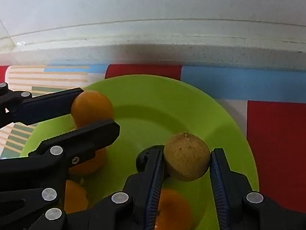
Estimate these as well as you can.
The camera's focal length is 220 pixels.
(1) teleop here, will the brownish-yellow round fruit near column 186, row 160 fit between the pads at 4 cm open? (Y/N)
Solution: Y
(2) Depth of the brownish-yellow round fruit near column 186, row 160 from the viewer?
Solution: 11 cm
